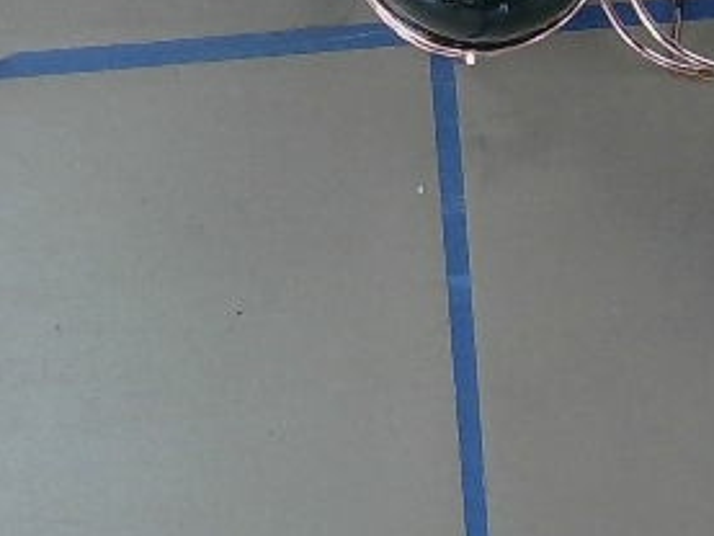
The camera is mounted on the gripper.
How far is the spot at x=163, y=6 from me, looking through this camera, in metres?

Depth: 0.486 metres.

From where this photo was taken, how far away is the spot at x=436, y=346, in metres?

0.502 metres, roughly.

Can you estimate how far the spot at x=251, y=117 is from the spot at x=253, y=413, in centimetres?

Looks like 12.5 centimetres.

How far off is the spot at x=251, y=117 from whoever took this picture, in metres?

About 0.491 metres.

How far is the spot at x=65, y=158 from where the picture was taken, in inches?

It's 19.7 inches away.

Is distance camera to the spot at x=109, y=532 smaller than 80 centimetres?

yep

